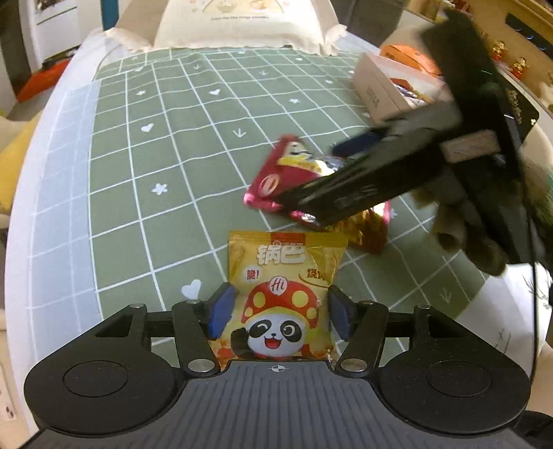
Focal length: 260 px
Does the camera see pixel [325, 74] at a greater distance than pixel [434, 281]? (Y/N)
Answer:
Y
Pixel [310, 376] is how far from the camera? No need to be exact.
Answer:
~6 cm
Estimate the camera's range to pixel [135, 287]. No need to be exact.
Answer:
~16 cm
